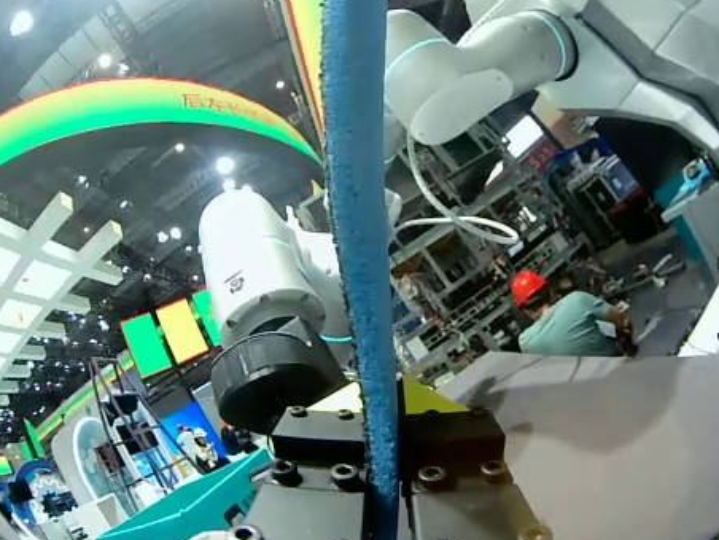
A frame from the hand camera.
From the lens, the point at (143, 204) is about 522 cm away.
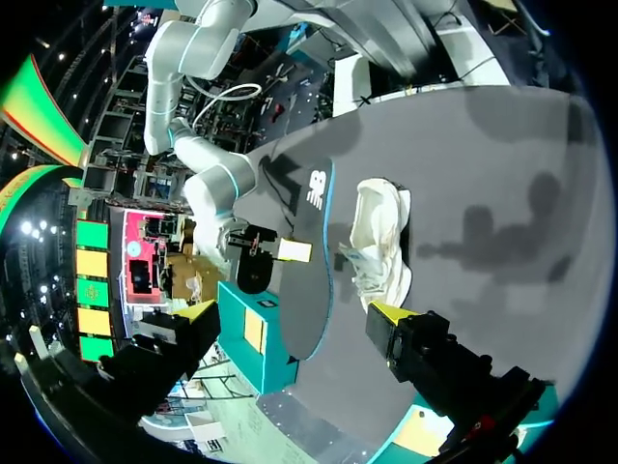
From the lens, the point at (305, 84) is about 189 cm away.
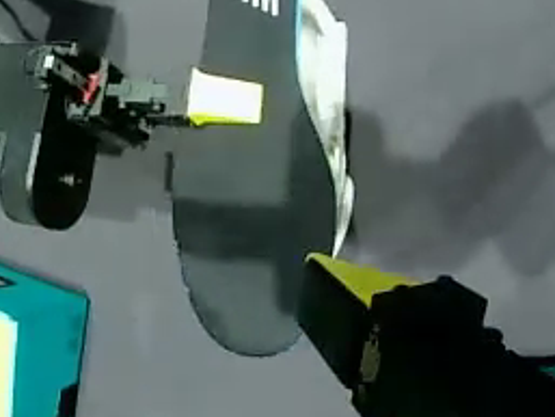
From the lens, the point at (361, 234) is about 49 cm away.
